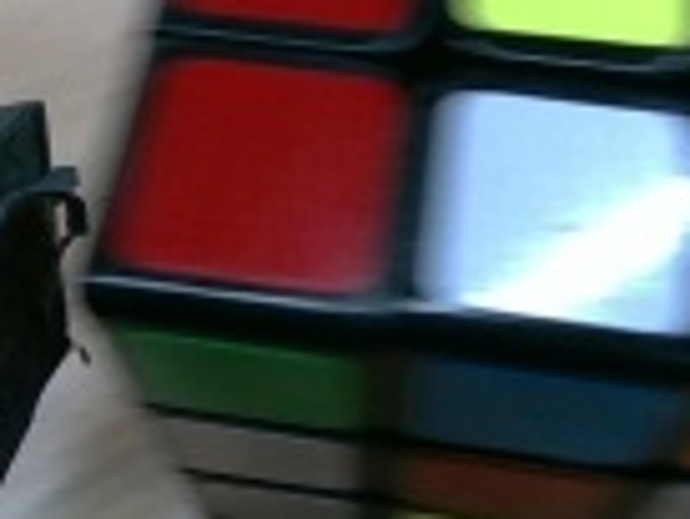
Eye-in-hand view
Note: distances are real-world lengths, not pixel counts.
- how far away is the spot at <596, 284> from the spot at <198, 325>
A rough figure will do.
- 1 inch
- Tell me the distance from the camera to the spot at <415, 450>. A rough figure will do.
- 3 inches
- Along the viewing direction, how far away is the spot at <355, 52>? A rough figure will do.
- 3 inches
